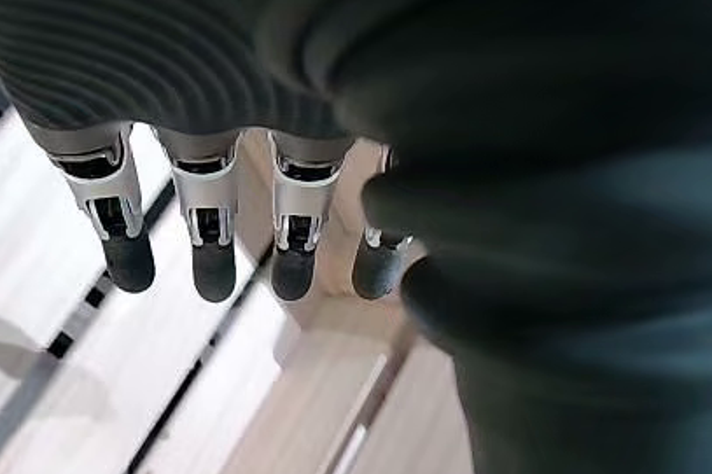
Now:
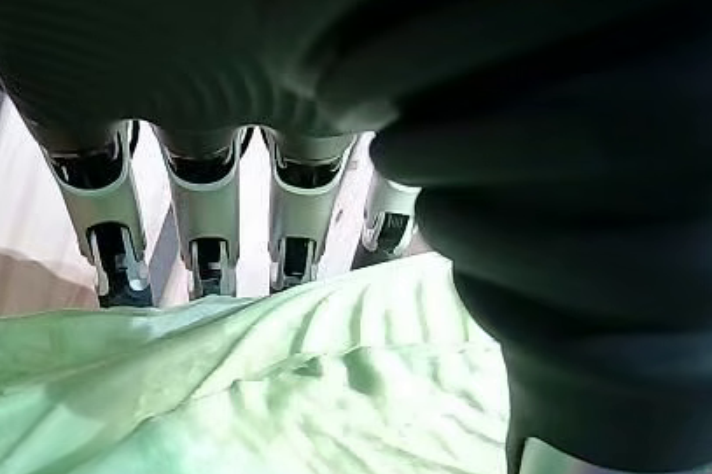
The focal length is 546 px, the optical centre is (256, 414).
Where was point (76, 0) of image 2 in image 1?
on the gripper
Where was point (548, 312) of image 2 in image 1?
on the gripper
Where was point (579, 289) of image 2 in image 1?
on the gripper
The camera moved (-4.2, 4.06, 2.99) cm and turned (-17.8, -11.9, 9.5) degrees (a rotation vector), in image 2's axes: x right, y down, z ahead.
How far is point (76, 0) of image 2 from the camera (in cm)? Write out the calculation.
Same point in image 1: it moves with the camera, so can't triangulate
Depth by eye: about 6.0 cm
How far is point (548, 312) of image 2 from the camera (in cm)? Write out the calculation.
Same point in image 1: it moves with the camera, so can't triangulate
Depth by eye: about 5.8 cm
